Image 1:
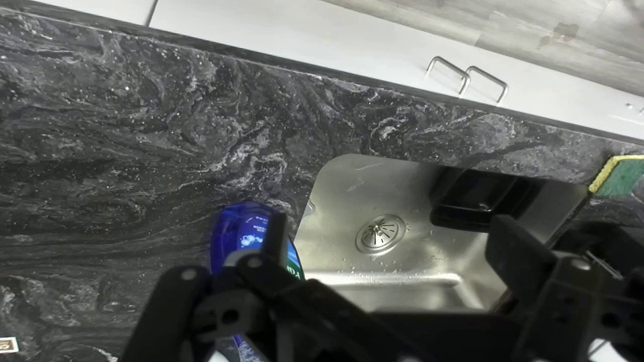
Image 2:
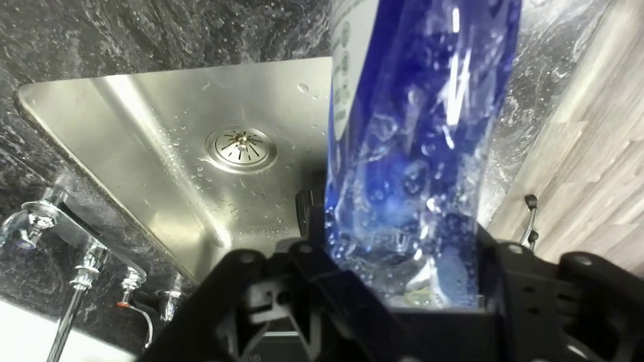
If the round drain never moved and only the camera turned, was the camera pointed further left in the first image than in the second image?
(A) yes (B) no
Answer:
A
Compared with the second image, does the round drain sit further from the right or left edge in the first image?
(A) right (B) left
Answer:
B
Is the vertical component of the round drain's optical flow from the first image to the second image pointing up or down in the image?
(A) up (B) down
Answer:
A
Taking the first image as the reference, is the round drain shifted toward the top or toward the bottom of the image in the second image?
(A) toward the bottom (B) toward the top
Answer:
B
